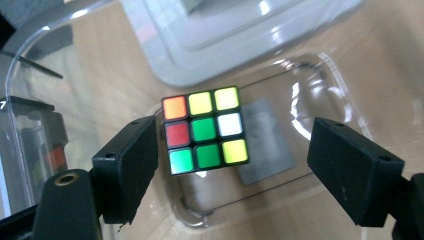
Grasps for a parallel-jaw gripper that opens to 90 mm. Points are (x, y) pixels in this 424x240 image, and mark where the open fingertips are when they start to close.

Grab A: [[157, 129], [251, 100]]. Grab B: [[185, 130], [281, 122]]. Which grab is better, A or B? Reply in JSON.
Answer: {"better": "A", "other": "finger_hits_object"}

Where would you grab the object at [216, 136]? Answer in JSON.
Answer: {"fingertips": [[160, 141], [254, 124]]}

